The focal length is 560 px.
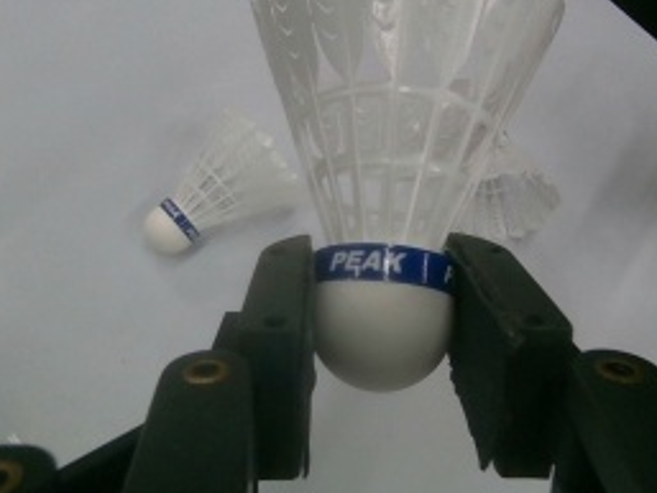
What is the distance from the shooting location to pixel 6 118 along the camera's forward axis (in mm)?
296

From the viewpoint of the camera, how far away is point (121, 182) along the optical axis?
0.991 ft

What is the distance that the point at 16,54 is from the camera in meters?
0.311

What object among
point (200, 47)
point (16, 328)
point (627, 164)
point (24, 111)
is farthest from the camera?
point (627, 164)

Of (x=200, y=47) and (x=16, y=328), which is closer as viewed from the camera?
(x=16, y=328)

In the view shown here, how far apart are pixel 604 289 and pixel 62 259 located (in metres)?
0.331

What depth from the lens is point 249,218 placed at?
1.037 ft

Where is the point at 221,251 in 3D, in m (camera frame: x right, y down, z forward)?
(-0.059, 0.003, 0.305)

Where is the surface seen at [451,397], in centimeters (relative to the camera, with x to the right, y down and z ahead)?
(6.9, 8.5, 31.1)

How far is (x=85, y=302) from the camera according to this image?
0.275m

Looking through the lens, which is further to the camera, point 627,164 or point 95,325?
point 627,164

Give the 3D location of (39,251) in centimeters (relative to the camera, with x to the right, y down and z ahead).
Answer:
(-14.5, 0.3, 27.7)

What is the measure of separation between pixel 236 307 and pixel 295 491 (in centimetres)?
9.7

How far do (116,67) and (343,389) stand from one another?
227 millimetres

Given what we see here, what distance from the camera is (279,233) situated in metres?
0.319

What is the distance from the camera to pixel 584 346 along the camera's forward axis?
34.8 centimetres

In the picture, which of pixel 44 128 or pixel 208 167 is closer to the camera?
pixel 208 167

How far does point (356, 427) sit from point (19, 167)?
8.80 inches

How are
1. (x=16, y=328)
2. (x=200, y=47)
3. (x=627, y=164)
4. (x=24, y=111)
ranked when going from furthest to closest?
(x=627, y=164)
(x=200, y=47)
(x=24, y=111)
(x=16, y=328)

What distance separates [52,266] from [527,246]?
28.3 centimetres

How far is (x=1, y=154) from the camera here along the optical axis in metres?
0.289

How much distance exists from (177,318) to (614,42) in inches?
16.44

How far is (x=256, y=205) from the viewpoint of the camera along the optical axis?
29.0 centimetres
